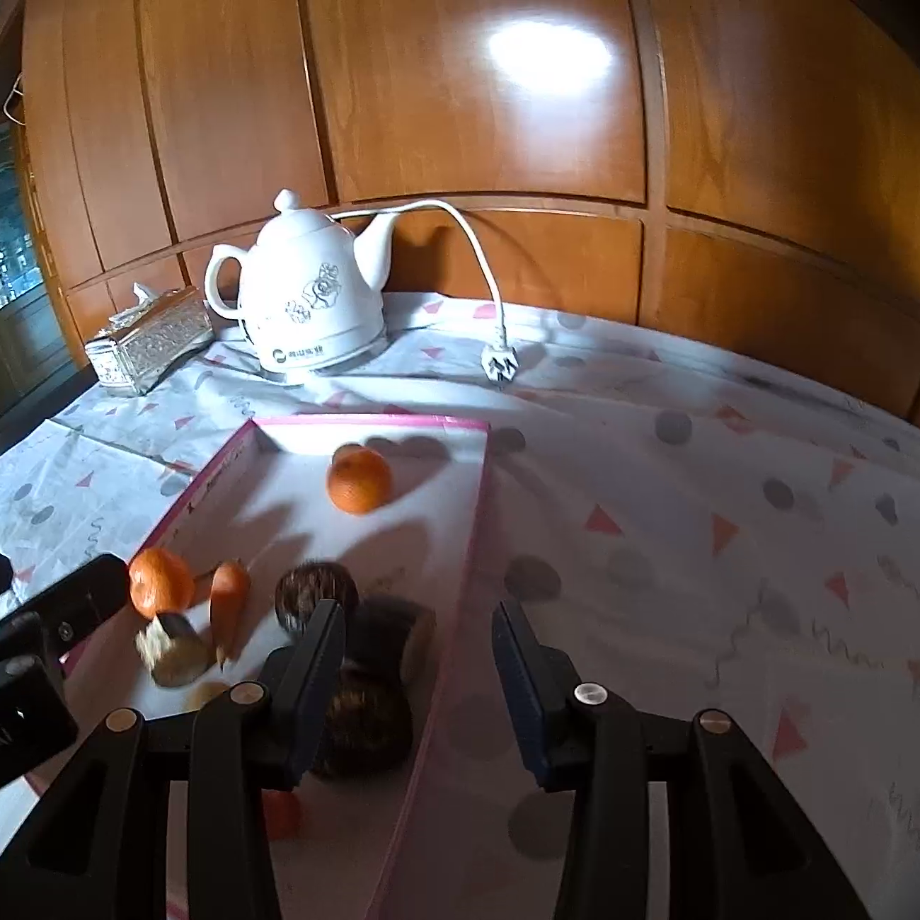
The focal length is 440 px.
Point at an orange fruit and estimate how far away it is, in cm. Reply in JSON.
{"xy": [357, 480], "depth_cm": 25.3}
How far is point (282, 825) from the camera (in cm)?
12.0
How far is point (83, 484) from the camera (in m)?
0.350
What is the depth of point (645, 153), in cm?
27.9
